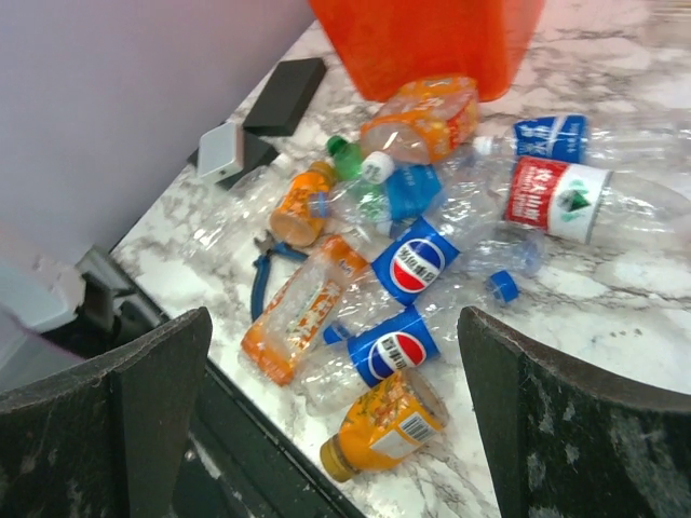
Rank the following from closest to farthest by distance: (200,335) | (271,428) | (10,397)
1. (10,397)
2. (200,335)
3. (271,428)

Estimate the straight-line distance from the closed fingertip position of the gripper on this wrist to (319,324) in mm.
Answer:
319

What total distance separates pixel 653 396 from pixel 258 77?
0.92 meters

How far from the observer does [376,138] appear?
463mm

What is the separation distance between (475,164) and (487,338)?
0.38 meters

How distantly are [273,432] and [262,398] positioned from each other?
4.1 cm

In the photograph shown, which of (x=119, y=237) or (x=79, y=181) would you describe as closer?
(x=79, y=181)

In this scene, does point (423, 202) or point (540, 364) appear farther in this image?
point (423, 202)

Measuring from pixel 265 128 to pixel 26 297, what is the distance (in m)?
0.42

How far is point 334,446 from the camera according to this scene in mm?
384

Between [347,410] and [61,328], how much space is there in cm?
33.2

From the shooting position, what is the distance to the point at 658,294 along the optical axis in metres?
0.37

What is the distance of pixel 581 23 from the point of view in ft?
1.85

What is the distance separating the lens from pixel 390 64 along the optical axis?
0.57 metres

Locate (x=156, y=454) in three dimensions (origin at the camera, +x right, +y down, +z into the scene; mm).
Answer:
(-50, 50, 108)

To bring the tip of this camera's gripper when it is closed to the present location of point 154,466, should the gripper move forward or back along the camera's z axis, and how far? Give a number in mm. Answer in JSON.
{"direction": "back", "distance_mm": 42}

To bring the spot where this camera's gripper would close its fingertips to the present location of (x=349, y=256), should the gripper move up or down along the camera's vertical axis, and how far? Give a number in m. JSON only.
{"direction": "up", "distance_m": 0.026}

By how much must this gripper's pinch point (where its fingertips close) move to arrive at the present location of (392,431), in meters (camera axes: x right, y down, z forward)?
(0.042, 0.121, 0.202)

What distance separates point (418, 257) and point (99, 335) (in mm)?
385

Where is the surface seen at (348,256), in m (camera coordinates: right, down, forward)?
(-0.001, -0.007, 0.474)

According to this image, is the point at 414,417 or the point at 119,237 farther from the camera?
the point at 119,237

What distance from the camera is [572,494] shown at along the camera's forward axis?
74mm

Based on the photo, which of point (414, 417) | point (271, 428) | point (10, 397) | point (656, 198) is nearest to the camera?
point (10, 397)

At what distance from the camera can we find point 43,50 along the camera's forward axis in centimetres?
60.6

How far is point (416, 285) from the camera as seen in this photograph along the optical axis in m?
0.41

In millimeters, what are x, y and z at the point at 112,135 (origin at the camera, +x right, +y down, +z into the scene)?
(-403, -216, 715)

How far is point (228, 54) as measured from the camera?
79.7 cm
